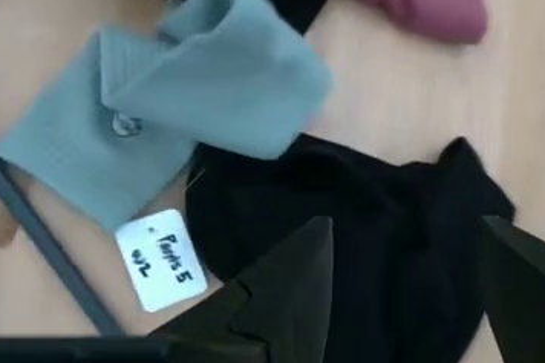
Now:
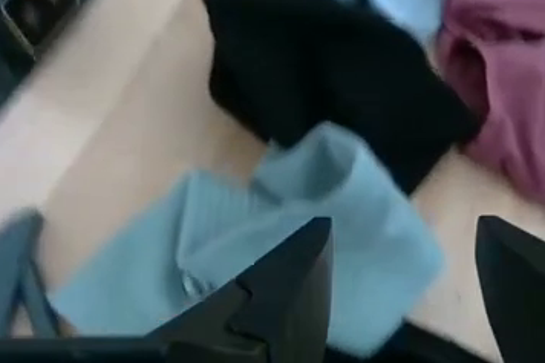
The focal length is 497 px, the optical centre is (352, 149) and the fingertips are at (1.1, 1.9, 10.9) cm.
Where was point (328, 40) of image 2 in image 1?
out of view
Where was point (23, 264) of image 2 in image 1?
out of view
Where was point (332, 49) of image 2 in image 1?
out of view
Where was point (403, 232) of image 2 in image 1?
[292, 58]
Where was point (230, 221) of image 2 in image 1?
[143, 63]
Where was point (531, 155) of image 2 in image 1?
out of view
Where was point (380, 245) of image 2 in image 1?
[270, 70]
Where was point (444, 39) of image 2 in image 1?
out of view
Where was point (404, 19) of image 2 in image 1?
out of view
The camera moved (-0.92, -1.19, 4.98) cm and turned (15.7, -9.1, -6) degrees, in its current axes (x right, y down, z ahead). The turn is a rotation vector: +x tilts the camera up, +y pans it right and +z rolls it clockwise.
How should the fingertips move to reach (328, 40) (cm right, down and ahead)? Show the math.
In image 1: out of view, so can't triangulate
Depth by eye ~ 22.6 cm
Right of the camera = (x - centre x) * depth / focal length = (328 - 352) * 22.6 / 497 = -1.1 cm
Down from the camera = (y - centre y) * depth / focal length = (40 - 149) * 22.6 / 497 = -5.0 cm
Offset = (right, down, depth) - fingertips = (-1.1, -5.0, 22.6) - (1.1, 1.9, 10.9) = (-2.2, -6.9, 11.7) cm
Between the fingers? no
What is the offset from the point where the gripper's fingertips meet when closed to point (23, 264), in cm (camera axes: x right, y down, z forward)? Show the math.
In image 1: out of view, so can't triangulate
Depth by eye ~ 21.8 cm
Right of the camera ~ -14.6 cm
Down from the camera ~ 5.1 cm
Offset = (right, down, depth) - fingertips = (-14.6, 5.1, 21.8) - (1.1, 1.9, 10.9) = (-15.7, 3.2, 10.9) cm
Between the fingers? no
